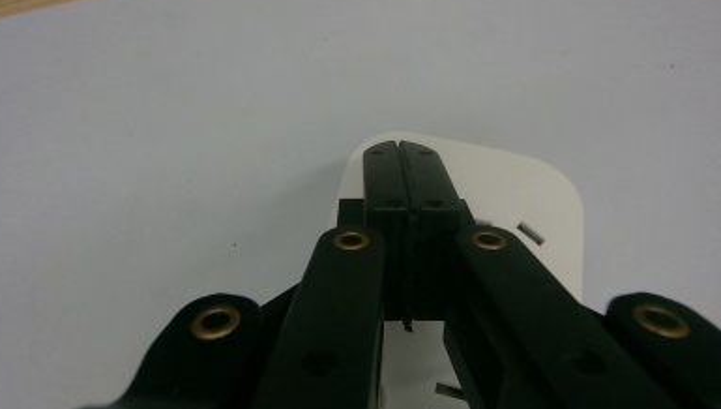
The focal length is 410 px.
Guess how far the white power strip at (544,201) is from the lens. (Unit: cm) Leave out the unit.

11.3

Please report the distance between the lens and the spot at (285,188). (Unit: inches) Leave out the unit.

5.9

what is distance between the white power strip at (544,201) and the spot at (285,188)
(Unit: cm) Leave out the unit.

8.7

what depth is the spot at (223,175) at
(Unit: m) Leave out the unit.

0.152

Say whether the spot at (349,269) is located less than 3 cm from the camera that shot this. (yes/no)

No

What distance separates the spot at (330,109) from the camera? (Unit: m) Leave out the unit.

0.164

